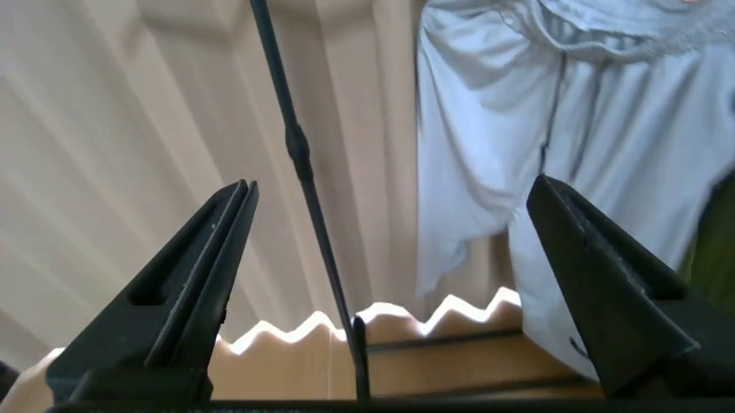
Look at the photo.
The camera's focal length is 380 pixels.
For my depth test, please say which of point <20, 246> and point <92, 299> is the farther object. point <92, 299>
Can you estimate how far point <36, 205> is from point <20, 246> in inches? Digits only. 7.4
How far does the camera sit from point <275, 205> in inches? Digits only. 36.6
